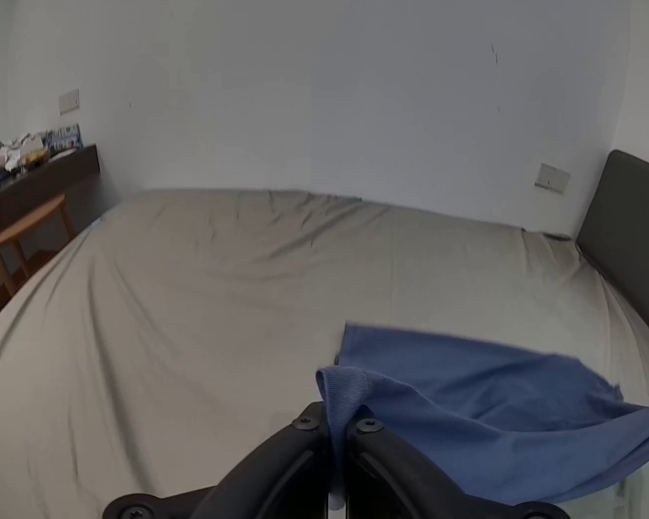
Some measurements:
For this image, determine the depth of the surface at (x=236, y=335).
[1] 1013 millimetres
[2] 462 millimetres
=> [2]
From this vantage point, how far off is the surface at (x=367, y=317)?
[1] 994 millimetres
[2] 520 millimetres
=> [2]
what depth is the surface at (x=157, y=263) at
[1] 2053 millimetres
[2] 3723 millimetres
[3] 624 millimetres
[4] 1132 millimetres
=> [3]
From this vantage point, how far off is the surface at (x=533, y=228)?
[1] 1472 millimetres
[2] 676 millimetres
[3] 998 millimetres
=> [3]
whether the surface at (x=583, y=231) is farther from the viewer than the surface at (x=207, y=244)
[1] Yes
[2] No
=> [1]
What is the depth value of the surface at (x=534, y=335)?
[1] 488 millimetres
[2] 1007 millimetres
[3] 237 millimetres
[4] 2077 millimetres
=> [1]
Calculate the distance from the surface at (x=207, y=244) to the surface at (x=534, y=335).
[1] 545 millimetres
[2] 826 millimetres
=> [2]
